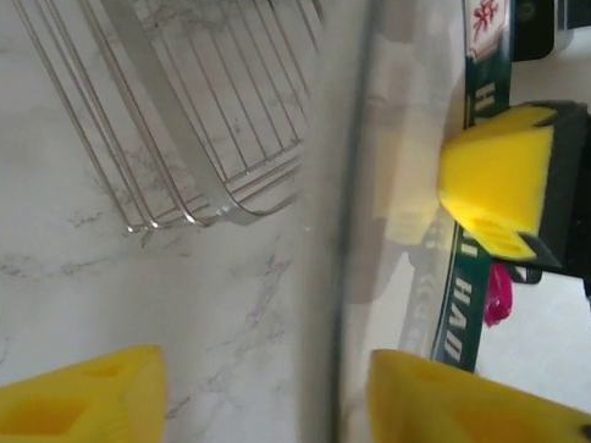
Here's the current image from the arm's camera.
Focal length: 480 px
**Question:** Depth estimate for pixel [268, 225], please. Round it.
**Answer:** 42 cm

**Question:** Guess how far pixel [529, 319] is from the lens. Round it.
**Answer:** 72 cm

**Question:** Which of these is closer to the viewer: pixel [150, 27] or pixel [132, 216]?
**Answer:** pixel [132, 216]

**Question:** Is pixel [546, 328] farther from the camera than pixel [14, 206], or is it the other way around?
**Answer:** pixel [546, 328]

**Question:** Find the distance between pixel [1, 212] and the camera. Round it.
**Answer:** 23 cm

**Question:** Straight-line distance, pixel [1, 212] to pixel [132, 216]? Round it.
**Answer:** 8 cm

